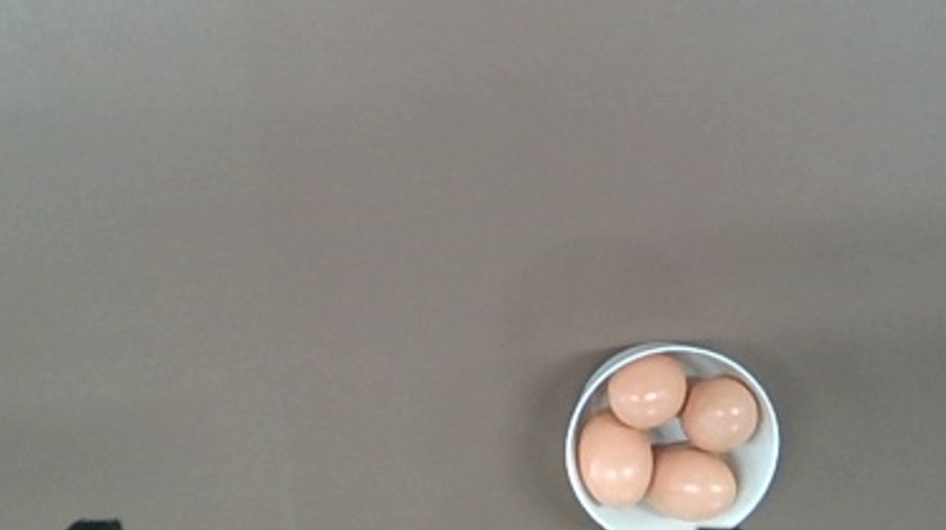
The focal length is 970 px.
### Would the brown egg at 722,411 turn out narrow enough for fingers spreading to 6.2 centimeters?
Yes.

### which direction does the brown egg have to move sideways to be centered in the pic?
left

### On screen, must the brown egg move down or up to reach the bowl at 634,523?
down

